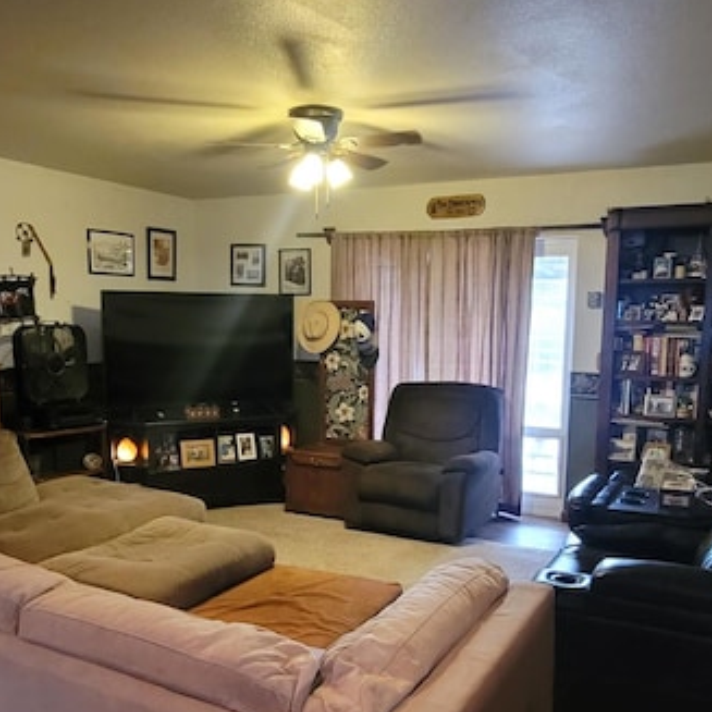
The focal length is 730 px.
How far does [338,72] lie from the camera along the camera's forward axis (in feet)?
9.66

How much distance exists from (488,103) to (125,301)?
2.88 meters

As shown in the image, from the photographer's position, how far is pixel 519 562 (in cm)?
424

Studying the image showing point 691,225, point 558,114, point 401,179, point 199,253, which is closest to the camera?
point 558,114

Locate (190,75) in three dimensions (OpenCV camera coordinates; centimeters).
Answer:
(-64, -108, 295)

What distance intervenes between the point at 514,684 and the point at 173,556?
158 cm

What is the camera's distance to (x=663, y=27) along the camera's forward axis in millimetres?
2532

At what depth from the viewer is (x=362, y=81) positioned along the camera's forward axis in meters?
3.05

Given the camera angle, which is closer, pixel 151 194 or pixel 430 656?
pixel 430 656

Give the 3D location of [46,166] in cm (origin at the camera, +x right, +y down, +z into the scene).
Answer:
(-207, -125, 502)

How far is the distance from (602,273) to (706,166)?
866 mm

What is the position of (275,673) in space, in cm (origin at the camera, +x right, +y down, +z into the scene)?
(-14, 54, 119)

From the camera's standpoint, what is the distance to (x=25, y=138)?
416cm

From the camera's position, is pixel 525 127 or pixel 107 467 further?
pixel 107 467

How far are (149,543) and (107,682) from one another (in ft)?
5.56

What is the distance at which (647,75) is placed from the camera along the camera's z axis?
302 cm

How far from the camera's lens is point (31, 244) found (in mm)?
4976

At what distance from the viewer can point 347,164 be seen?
4.02 metres

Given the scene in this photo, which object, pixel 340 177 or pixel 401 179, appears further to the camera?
pixel 401 179

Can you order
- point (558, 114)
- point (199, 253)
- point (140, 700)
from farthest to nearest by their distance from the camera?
point (199, 253) → point (558, 114) → point (140, 700)

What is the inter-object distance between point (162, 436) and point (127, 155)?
189 centimetres

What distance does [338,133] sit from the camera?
11.7 feet

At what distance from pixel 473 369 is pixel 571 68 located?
2.67 metres
